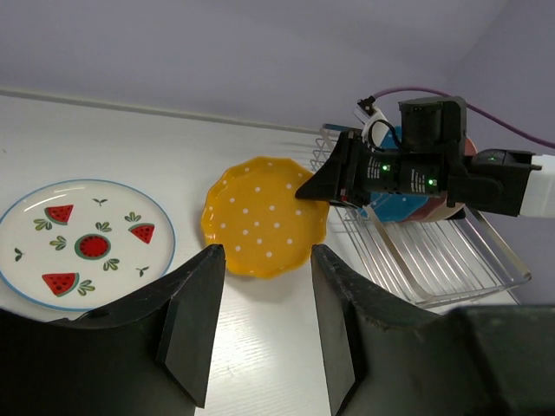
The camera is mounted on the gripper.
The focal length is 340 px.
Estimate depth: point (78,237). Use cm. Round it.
43 cm
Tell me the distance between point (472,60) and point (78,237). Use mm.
973 mm
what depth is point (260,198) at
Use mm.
529 mm
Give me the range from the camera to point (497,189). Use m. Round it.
0.36 m
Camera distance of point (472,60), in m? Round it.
0.87 m
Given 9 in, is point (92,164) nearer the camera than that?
nope
